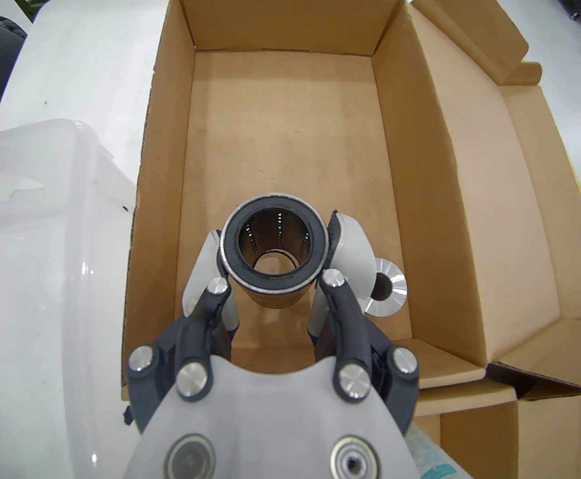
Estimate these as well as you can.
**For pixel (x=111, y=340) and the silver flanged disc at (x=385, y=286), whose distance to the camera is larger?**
pixel (x=111, y=340)

